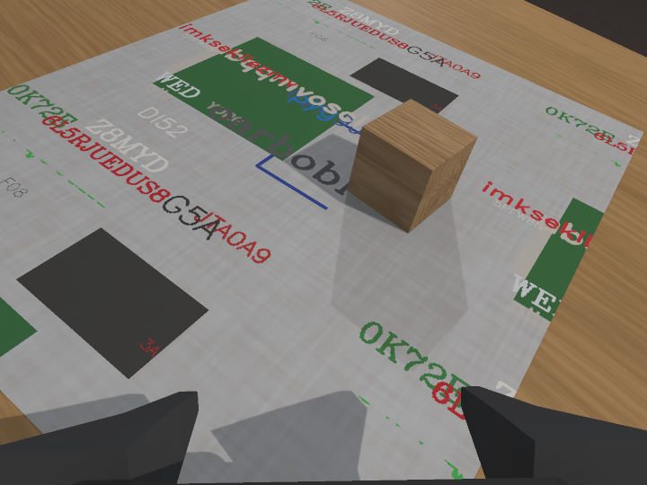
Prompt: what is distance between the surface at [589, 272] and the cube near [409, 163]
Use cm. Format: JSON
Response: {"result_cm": 11}

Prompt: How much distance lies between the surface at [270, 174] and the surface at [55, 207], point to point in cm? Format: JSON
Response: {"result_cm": 11}

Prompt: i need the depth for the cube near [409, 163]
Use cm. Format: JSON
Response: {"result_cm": 24}

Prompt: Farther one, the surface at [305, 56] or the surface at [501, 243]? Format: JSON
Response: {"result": "surface at [305, 56]"}

